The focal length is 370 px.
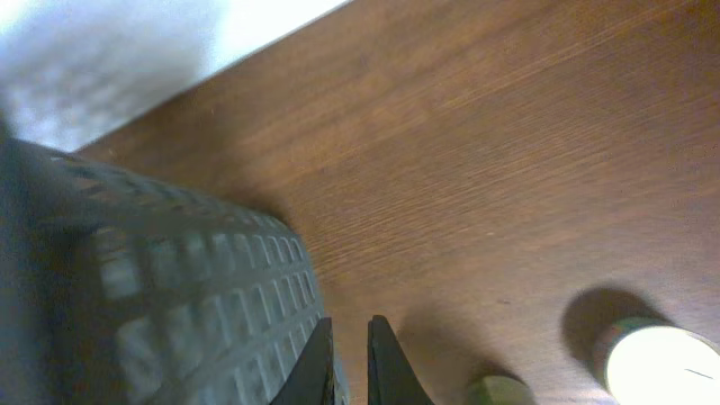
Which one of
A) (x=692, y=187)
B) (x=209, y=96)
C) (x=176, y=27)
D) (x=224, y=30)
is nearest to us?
(x=692, y=187)

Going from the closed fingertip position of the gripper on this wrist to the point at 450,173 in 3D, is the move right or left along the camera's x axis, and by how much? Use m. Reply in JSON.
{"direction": "right", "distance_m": 0.084}

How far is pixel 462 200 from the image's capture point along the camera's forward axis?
12.75 inches

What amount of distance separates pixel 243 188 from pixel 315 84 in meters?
0.13

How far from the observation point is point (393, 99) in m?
0.35

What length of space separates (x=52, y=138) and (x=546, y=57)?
1.705 ft

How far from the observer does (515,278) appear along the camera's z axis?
0.31 m

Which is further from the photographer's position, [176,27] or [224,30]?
[224,30]

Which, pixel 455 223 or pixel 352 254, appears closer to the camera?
pixel 455 223

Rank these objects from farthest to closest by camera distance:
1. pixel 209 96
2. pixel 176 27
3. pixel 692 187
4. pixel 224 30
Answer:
pixel 209 96
pixel 224 30
pixel 176 27
pixel 692 187

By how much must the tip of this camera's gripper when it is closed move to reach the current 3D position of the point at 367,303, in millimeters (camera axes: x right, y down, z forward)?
(10, 61, 246)

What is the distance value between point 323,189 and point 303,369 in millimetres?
297

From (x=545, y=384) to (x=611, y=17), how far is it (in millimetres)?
309

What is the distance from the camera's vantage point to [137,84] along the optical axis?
1.233 feet

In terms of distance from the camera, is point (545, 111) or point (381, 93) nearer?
point (545, 111)

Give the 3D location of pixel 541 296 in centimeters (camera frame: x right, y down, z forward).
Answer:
(15.4, 7.9, 30.3)

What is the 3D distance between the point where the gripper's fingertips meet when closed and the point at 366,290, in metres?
0.25

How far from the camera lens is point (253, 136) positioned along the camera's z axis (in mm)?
385

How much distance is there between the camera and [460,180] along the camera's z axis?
1.068ft

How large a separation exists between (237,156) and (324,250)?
138 millimetres

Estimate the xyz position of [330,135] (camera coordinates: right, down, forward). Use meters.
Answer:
(-0.026, -0.065, 0.362)

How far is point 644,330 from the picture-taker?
0.840 ft

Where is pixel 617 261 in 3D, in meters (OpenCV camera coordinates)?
(0.208, 0.048, 0.289)

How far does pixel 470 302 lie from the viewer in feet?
1.04

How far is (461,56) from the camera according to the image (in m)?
0.33

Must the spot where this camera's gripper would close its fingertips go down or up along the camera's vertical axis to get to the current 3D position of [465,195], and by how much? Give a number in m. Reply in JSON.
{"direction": "up", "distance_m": 0.040}

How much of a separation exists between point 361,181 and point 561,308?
203 mm
